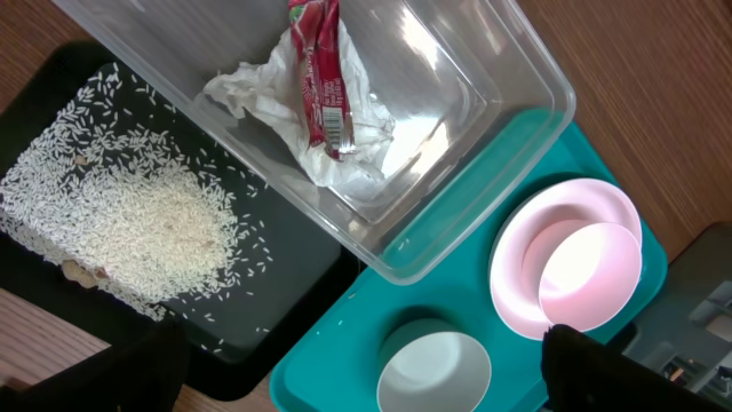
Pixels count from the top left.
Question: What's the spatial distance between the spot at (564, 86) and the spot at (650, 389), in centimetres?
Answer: 23.7cm

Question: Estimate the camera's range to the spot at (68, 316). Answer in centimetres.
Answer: 31.5cm

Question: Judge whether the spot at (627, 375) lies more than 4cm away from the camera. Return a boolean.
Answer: true

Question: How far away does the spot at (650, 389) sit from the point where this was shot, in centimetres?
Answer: 6.2cm

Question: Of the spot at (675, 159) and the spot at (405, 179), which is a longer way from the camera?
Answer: the spot at (675, 159)

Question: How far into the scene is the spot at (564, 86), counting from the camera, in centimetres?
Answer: 25.2cm

